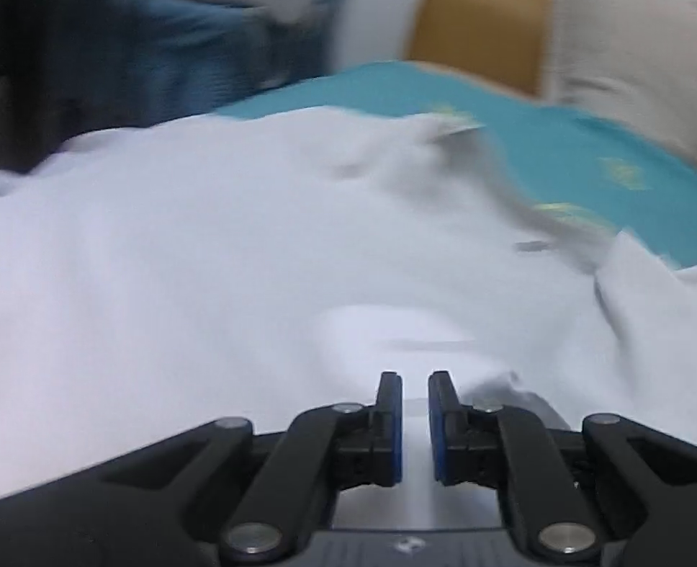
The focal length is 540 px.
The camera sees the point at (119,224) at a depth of 24.7 centimeters.
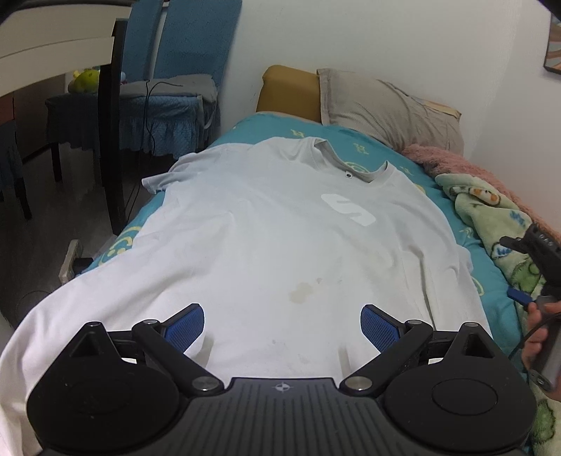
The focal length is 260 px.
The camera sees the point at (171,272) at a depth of 20.9 centimeters.
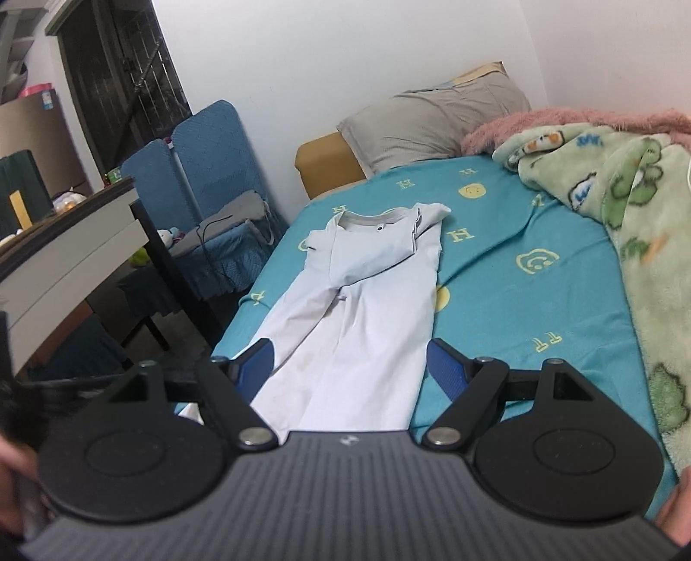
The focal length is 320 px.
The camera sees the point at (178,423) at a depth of 5.5 centimeters.
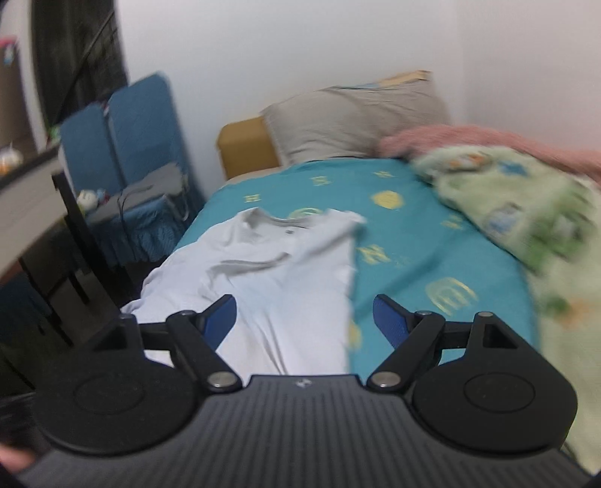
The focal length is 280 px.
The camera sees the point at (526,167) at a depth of 43.4 centimeters.
